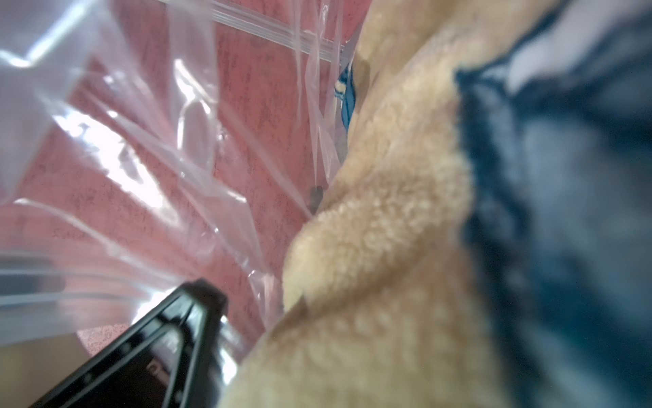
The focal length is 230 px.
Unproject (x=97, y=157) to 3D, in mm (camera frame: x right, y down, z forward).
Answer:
(-467, -83, 473)

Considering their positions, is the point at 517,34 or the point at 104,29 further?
the point at 104,29

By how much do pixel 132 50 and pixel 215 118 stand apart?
20.6 cm

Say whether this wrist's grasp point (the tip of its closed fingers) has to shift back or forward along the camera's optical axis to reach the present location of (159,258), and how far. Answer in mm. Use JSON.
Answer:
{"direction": "forward", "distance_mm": 409}

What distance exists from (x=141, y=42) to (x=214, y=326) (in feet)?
2.179

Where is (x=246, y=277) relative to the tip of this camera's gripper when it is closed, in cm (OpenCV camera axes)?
(-19.0, 12.6, 47.1)

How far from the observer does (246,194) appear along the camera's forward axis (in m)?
0.572

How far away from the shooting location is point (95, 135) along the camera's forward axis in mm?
473

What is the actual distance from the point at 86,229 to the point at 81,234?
0.012 m

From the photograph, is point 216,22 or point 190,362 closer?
point 190,362

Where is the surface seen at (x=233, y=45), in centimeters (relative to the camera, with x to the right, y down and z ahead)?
(-22.3, -36.3, 57.3)

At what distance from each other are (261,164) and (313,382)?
22.52 inches

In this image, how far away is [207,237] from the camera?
539mm

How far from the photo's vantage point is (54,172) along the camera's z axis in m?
0.449

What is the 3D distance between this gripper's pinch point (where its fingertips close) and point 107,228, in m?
0.588

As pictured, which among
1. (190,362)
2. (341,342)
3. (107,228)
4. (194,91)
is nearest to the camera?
(341,342)

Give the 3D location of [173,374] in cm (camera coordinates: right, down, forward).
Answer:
(-5.5, 5.9, 8.4)

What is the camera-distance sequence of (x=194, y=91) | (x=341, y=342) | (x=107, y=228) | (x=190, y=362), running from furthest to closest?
(x=194, y=91) > (x=107, y=228) > (x=190, y=362) > (x=341, y=342)

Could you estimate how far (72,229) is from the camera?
45.6 cm

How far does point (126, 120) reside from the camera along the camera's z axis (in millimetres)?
492

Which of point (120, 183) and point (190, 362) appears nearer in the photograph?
point (190, 362)

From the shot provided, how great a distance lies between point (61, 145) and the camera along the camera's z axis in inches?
17.88

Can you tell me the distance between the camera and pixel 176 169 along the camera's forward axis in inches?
20.51

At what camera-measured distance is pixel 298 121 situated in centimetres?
62.6

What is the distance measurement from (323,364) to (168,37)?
705 millimetres

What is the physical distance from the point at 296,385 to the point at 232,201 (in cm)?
55.4

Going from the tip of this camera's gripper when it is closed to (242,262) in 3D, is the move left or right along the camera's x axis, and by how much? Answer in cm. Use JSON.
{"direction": "left", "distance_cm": 19.7}
